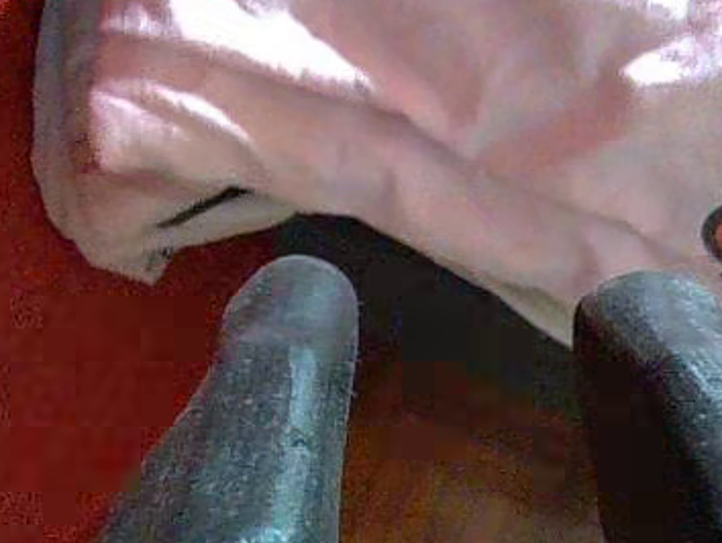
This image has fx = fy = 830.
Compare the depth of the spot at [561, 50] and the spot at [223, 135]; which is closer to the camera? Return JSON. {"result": "spot at [561, 50]"}
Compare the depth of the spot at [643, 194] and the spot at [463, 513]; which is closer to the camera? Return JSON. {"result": "spot at [643, 194]"}
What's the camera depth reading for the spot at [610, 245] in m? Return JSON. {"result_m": 0.258}
